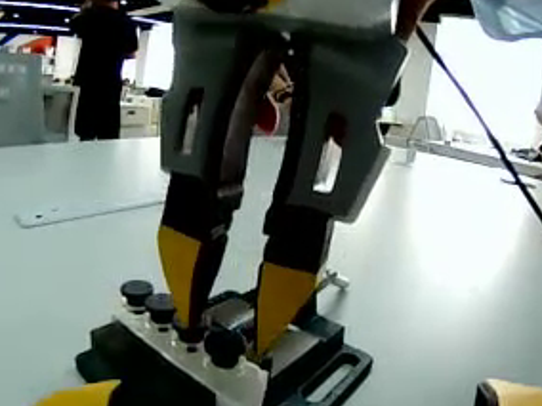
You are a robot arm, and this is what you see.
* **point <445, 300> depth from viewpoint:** 36.2 cm
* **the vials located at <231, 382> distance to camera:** 16.6 cm
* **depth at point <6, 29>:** 529.1 cm
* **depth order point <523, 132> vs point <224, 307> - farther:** point <523, 132>
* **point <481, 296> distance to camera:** 37.3 cm
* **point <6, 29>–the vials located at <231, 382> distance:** 747.8 cm
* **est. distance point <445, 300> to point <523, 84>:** 463.0 cm
